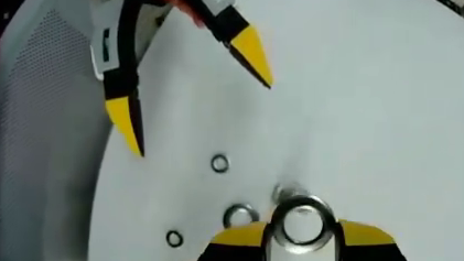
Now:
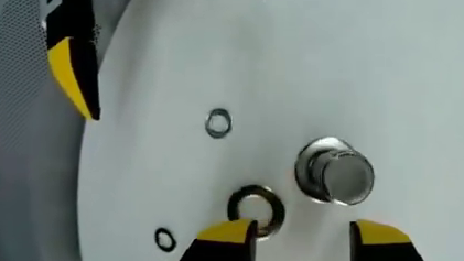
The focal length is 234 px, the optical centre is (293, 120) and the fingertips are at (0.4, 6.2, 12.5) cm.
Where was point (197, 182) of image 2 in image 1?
[203, 200]
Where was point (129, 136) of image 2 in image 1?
[148, 163]
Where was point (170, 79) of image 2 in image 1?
[184, 125]
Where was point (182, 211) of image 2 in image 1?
[190, 219]
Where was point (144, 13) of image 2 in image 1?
[161, 63]
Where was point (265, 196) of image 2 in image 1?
[249, 212]
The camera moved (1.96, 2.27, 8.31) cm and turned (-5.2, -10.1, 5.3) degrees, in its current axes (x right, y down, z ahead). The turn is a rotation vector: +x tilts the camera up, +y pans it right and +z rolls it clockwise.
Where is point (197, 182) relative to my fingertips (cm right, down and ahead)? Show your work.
In image 1: (203, 200)
Lens distortion: noticeable, but triangulation still works here
Corrected for the turn = (203, 200) rotated by (5.2, 10.1, -5.3) degrees = (256, 179)
Parallax in x = 256 − 197 = 59 px
Pixels from centre = 256 − 293 = -37 px
Depth = (focal length × move right − pixels from centre × move ahead) / parallax = (234 × 1.96 − (-37) × 8.31) / 59 = (458.64 − (-307.47)) / 59 = 766.11 / 59 = 13.0 cm
Right of the camera ≈ -5.8 cm
Down from the camera ≈ 3.7 cm
From the fingertips = (right, down, depth) − fingertips = (-5.8, 3.7, 13.0) − (0.4, 6.2, 12.5) = (-6.2, -2.5, 0.5) cm
Between the fingers? no
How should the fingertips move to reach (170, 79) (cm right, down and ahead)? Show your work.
In image 1: (184, 125)
Lens distortion: noticeable, but triangulation still works here
Corrected for the turn = (184, 125) rotated by (5.2, 10.1, -5.3) degrees = (231, 112)
Parallax in x = 231 − 170 = 61 px
Pixels from centre = 231 − 293 = -62 px
Depth = (focal length × move right − pixels from centre × move ahead) / parallax = (234 × 1.96 − (-62) × 8.31) / 61 = (458.64 − (-515.22)) / 61 = 973.86 / 61 = 16.0 cm
Right of the camera ≈ -9.4 cm
Down from the camera ≈ -3.1 cm
From the fingertips = (right, down, depth) − fingertips = (-9.4, -3.1, 16.0) − (0.4, 6.2, 12.5) = (-9.8, -9.3, 3.5) cm
Between the fingers? no
